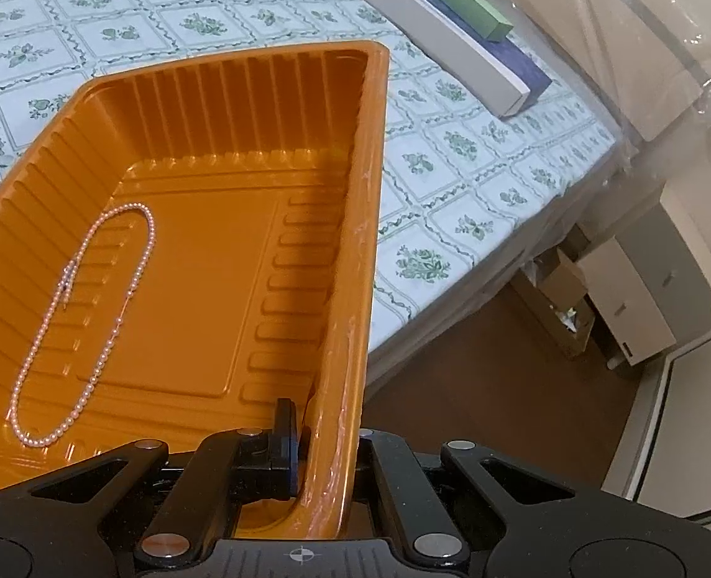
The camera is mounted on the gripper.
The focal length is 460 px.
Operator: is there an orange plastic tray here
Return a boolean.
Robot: true
